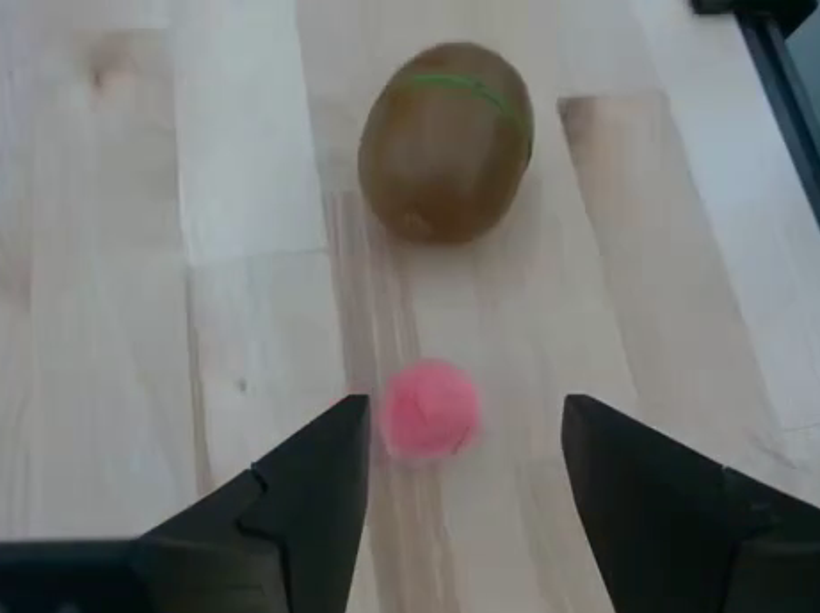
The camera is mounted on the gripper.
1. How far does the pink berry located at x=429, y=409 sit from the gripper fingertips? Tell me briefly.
My estimate: 0.046m.
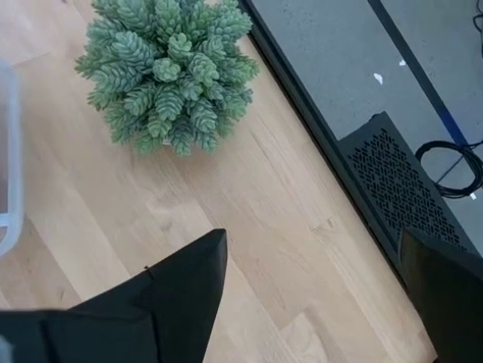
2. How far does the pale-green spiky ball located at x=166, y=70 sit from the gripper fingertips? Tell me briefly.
My estimate: 0.188m.
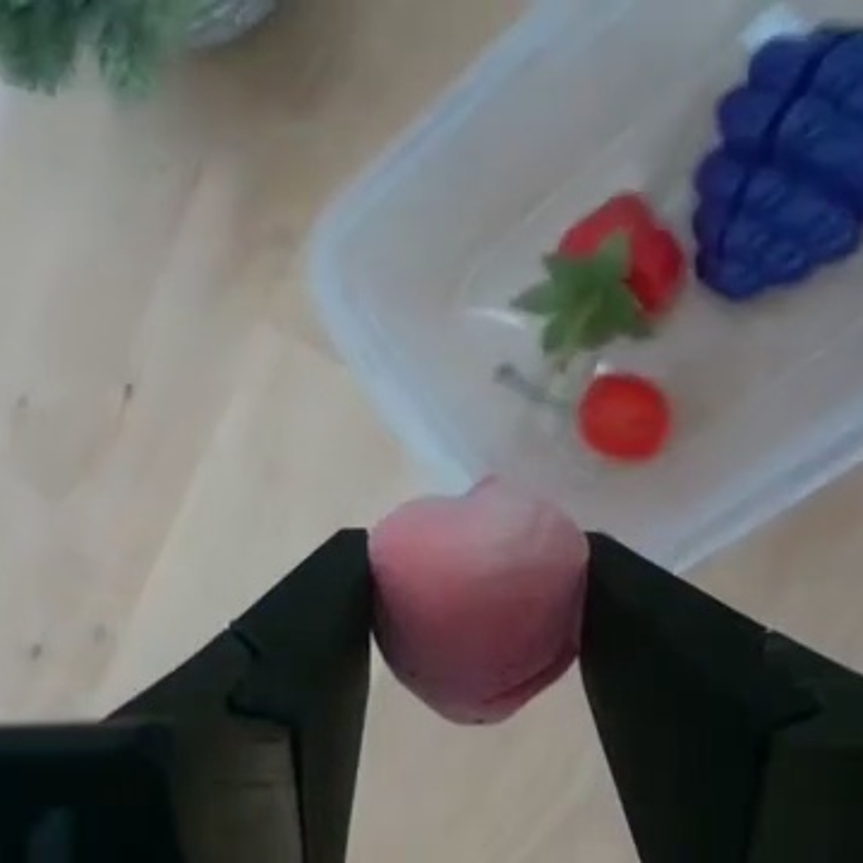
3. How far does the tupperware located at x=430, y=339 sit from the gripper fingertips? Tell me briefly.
My estimate: 0.145m.
